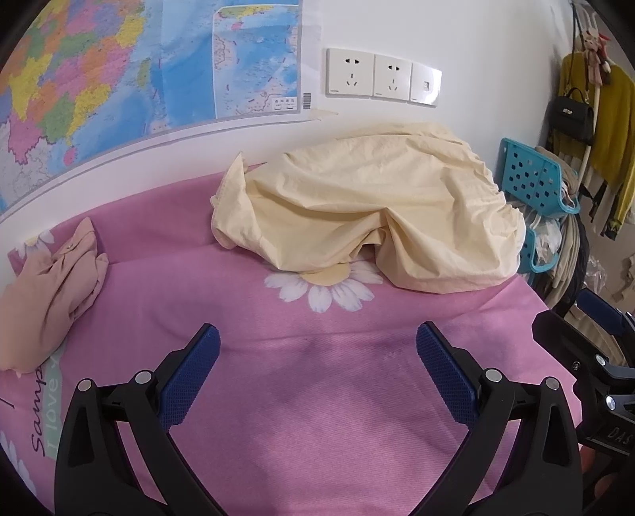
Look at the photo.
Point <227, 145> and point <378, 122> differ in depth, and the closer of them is point <227, 145>.
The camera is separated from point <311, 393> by 0.181 m.
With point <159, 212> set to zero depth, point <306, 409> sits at -0.162 m.
